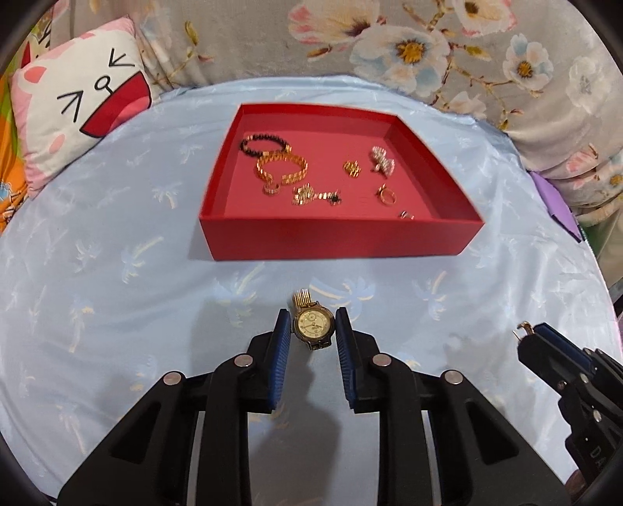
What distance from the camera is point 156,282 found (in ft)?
0.536

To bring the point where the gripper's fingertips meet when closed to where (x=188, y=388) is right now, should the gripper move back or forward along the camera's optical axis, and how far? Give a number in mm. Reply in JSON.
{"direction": "back", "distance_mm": 64}

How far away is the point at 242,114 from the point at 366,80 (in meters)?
0.330

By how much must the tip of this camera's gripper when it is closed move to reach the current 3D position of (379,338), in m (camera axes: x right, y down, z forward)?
(0.049, 0.027, 0.030)

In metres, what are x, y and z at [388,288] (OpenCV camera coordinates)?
(0.063, 0.029, 0.187)

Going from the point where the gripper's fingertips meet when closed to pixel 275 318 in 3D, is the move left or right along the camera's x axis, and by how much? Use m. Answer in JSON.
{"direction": "left", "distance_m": 0.025}

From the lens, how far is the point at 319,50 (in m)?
0.374

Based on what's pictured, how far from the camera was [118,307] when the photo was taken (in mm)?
144

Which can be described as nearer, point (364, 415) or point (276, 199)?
point (364, 415)

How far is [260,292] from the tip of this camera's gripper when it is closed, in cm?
5.7

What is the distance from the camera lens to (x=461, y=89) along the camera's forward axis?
1.292 ft

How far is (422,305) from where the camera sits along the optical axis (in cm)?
18.0

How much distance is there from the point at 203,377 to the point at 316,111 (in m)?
0.347

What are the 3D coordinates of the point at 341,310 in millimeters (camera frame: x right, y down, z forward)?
(15, 28, 115)

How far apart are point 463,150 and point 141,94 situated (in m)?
0.670

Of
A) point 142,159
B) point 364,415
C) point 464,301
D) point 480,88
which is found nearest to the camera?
point 364,415

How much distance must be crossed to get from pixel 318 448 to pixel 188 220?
0.215 m

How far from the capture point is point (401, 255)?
206mm

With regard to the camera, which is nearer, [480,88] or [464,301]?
[464,301]

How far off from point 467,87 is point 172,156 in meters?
0.637

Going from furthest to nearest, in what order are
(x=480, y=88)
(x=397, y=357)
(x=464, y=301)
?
(x=480, y=88), (x=464, y=301), (x=397, y=357)

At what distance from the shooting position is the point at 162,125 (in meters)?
0.324

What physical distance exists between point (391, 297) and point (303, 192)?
13.7 cm

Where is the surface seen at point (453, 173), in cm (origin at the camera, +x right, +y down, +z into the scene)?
(22.3, -12.4, 31.5)

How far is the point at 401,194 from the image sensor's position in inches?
10.48

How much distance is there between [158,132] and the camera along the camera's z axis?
12.39 inches

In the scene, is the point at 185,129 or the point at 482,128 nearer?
the point at 185,129
